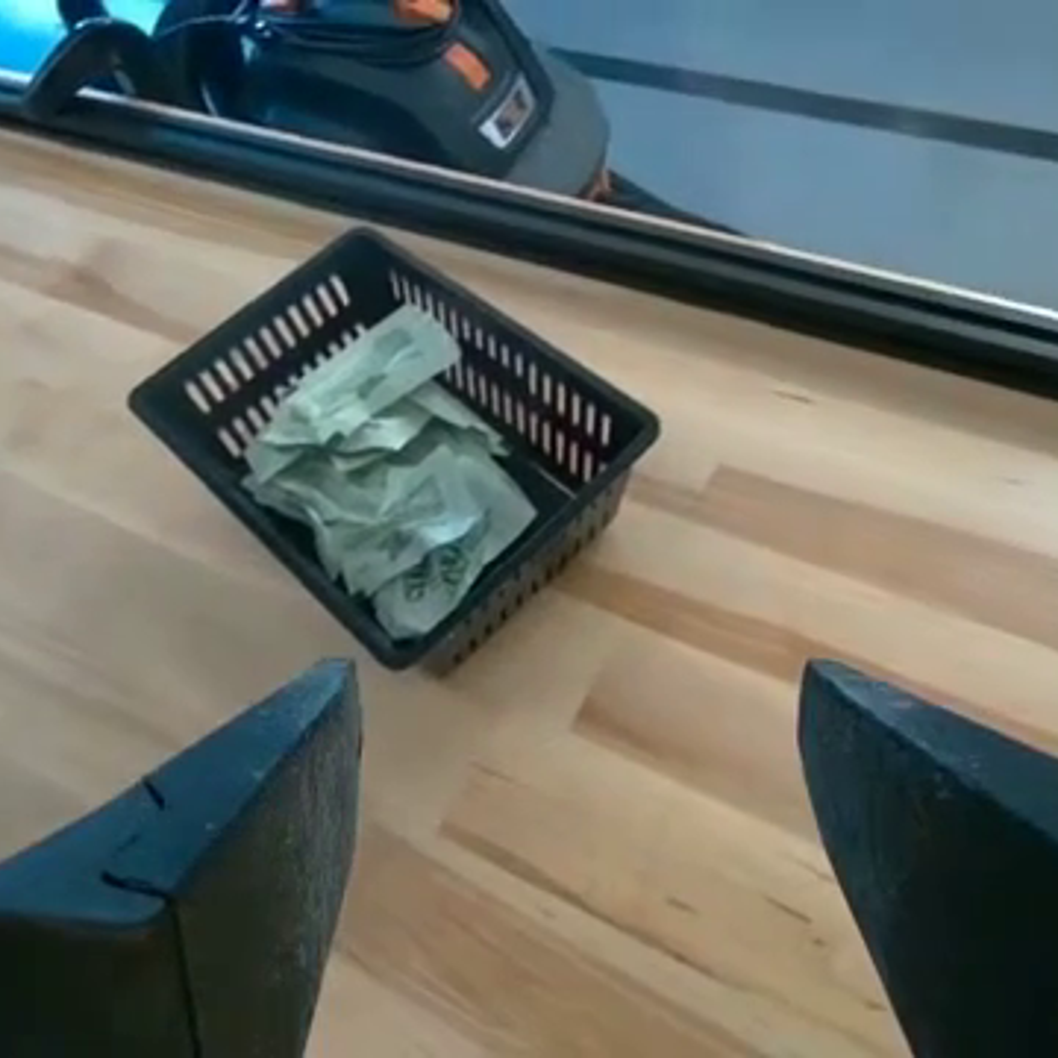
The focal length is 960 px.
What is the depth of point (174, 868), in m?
0.062
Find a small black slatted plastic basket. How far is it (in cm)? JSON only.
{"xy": [577, 427], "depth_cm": 32.5}
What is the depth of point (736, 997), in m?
0.256
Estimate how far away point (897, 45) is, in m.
1.888
